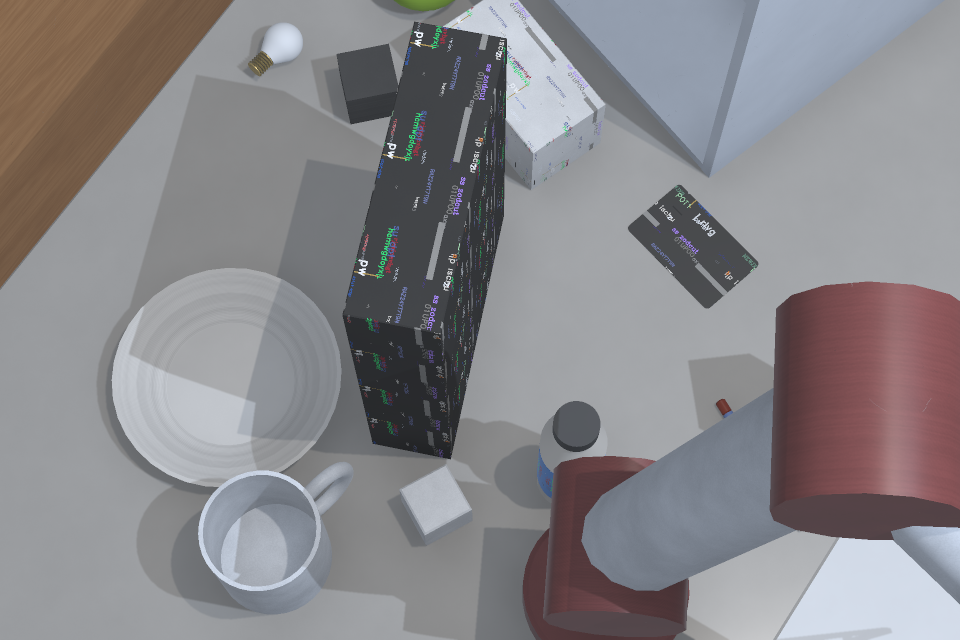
Distance from the plate located at column 226, row 376 to the card located at column 693, row 246, in meters? Format: JSON Answer: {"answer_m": 0.35}
Quick one: depth of the bulb located at column 277, row 47, in meters? Format: JSON Answer: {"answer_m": 1.36}
How much is the distance from the block located at column 368, row 82 to the bulb located at column 277, row 47, in meters? Format: JSON Answer: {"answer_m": 0.08}
What distance is the plate located at column 226, row 376 from the camera at, in meters? Format: JSON Answer: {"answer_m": 1.29}
the depth at the block located at column 368, row 82, in meters? Format: JSON Answer: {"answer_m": 1.33}
Say whether the card located at column 693, row 246 is located less than 2 m from the camera that shot this. Format: JSON Answer: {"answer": true}
